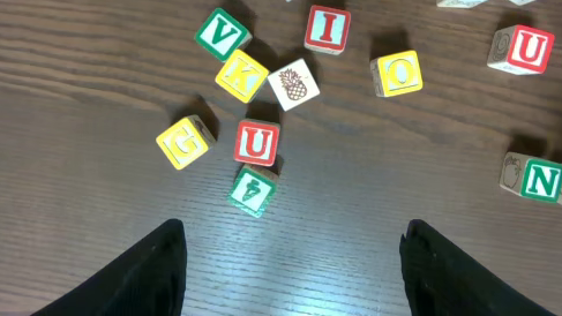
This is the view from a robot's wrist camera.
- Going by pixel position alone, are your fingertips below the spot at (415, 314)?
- No
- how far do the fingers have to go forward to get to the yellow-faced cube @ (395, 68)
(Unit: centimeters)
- 19.2 cm
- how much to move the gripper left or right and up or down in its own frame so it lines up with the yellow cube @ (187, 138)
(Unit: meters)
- Left by 0.077 m / down by 0.072 m
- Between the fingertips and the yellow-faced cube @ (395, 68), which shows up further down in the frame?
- The fingertips
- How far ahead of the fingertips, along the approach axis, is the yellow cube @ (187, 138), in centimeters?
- 17.2 cm
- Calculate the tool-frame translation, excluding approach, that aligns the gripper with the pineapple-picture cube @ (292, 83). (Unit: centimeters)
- Right by 0.1 cm / down by 3.4 cm
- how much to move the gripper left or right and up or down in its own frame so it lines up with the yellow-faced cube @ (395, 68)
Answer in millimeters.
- Right by 77 mm / down by 23 mm
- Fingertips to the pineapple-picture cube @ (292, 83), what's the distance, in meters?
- 0.190 m
